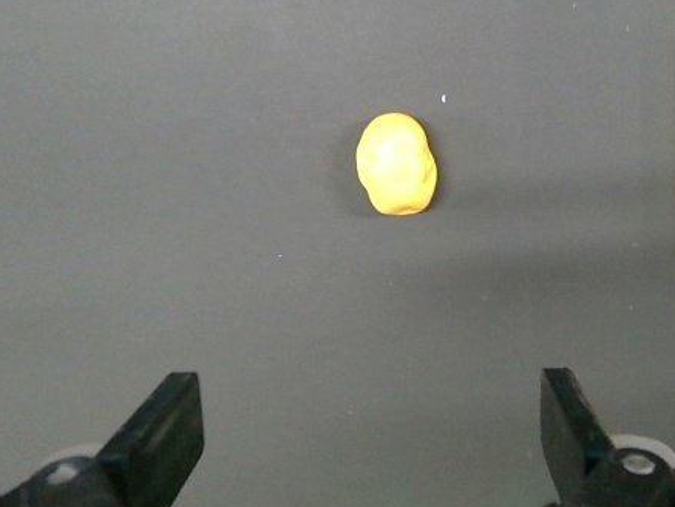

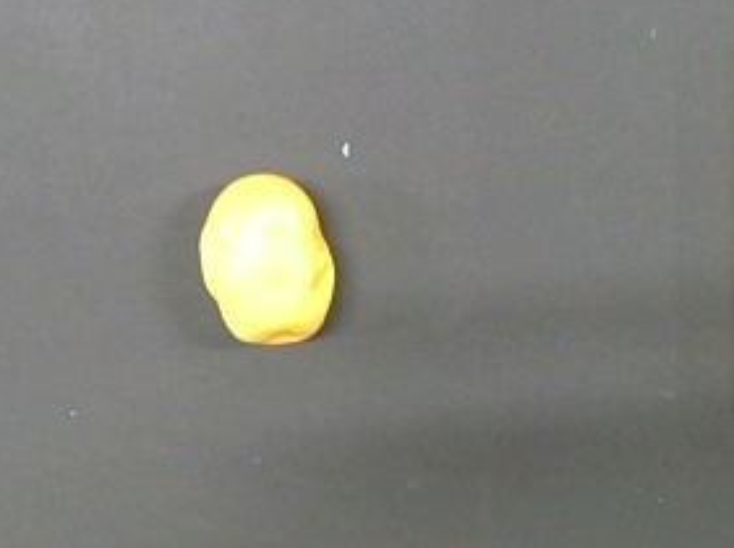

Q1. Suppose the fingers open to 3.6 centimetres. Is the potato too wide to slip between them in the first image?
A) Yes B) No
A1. A) Yes

